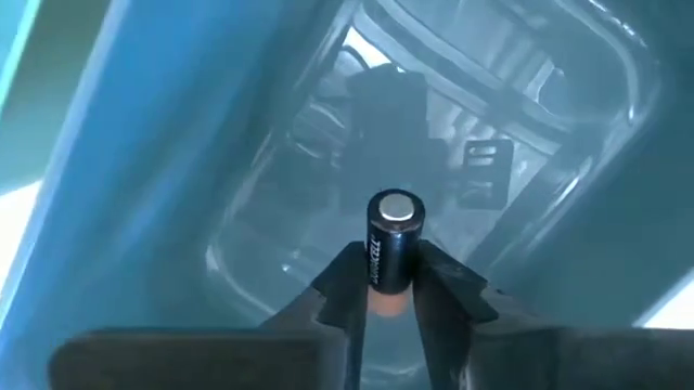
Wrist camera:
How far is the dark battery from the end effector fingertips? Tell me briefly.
Looks like 1.0 in.
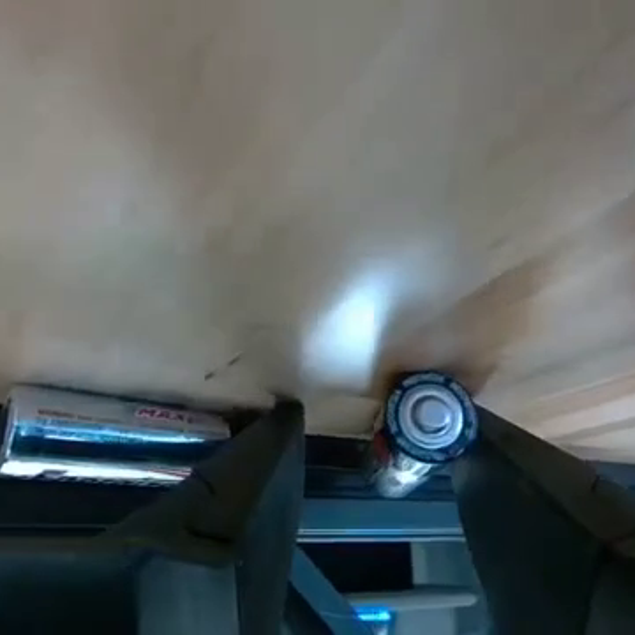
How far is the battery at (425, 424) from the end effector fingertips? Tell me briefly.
Looks like 0.9 in.
